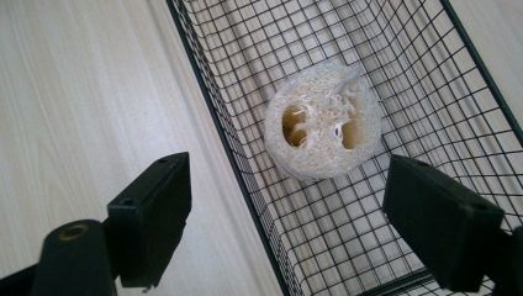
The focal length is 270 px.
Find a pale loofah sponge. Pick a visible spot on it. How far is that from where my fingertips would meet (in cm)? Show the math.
Where the fingertips would meet: pixel (282, 163), depth: about 11.2 cm
Pale loofah sponge: pixel (323, 114), depth: about 14.5 cm
Ahead = object depth - fingertip depth = 14.5 - 11.2 = 3.3 cm
Right of the fingertips: about 2.5 cm
Down from the fingertips: about -2.5 cm
Distance = sqrt(ahead^2 + right^2 + down^2) = sqrt(3.3^2 + 2.5^2 + (-2.5)^2) = 4.8 cm
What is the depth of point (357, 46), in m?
0.230
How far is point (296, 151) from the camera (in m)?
0.147
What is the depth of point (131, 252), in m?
0.066
